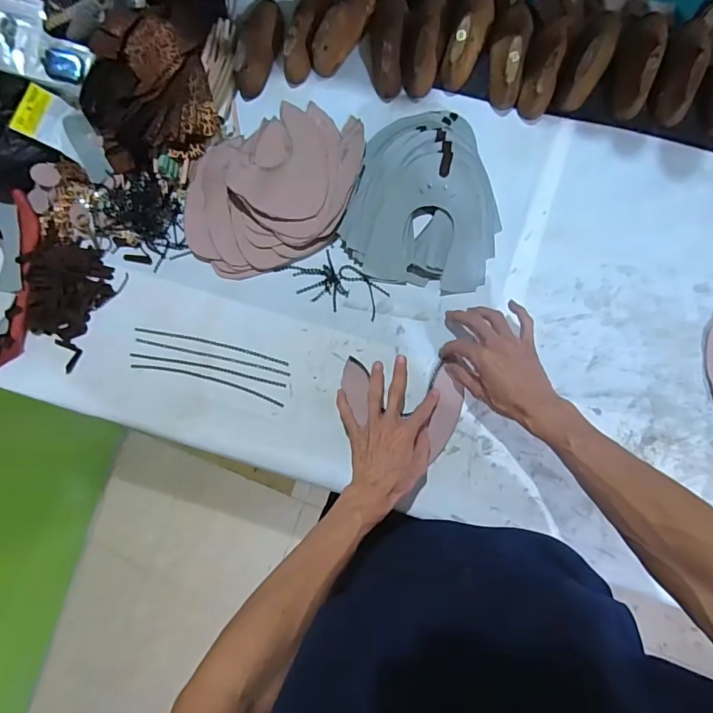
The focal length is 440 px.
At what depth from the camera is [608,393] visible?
0.582 m

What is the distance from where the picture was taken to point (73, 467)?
1551 mm

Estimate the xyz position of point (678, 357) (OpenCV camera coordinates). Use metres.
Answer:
(0.418, 0.002, 0.578)

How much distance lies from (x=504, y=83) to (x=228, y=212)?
0.408 m

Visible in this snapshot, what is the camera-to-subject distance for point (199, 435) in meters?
0.629

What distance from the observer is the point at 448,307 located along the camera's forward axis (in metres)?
0.610

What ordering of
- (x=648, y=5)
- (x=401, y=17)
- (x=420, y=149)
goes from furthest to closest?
(x=648, y=5) → (x=401, y=17) → (x=420, y=149)

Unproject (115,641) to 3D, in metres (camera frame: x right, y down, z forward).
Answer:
(-0.815, 0.966, 1.438)

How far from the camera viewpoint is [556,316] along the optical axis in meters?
0.597

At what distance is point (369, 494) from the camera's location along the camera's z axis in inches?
19.10

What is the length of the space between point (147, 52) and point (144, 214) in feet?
0.686

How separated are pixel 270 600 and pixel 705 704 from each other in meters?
0.292

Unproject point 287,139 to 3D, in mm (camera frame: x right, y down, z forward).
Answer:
(-100, -312, 640)

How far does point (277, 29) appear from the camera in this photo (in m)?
0.652

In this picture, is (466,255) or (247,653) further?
(466,255)

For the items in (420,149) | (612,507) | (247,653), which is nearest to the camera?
(247,653)

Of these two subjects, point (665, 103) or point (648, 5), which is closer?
point (665, 103)

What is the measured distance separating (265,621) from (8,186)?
0.701 metres

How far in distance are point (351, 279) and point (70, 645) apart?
5.560 feet

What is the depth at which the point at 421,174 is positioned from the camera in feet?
1.853

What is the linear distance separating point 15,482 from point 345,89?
4.998ft

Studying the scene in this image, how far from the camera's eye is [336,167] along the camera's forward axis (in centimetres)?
62.1
